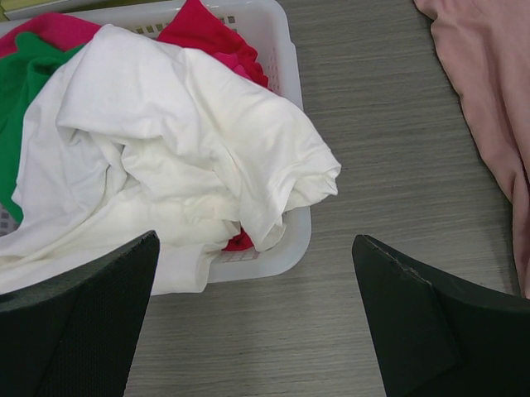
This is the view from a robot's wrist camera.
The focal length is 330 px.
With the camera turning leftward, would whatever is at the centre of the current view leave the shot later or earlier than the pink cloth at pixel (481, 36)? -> later
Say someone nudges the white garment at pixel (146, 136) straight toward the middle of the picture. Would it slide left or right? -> right
